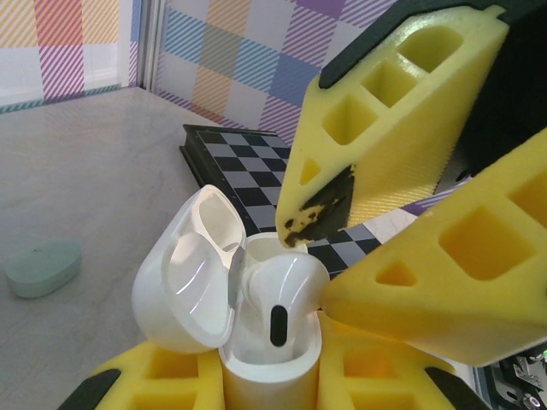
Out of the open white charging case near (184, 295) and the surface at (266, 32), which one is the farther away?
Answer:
The surface at (266, 32)
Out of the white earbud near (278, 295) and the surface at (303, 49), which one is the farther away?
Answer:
The surface at (303, 49)
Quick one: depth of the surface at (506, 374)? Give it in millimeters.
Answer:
357 mm
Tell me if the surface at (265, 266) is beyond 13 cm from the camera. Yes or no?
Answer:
No
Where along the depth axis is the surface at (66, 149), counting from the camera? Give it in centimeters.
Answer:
47 cm
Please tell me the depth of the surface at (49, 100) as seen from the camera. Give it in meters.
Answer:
0.59 m
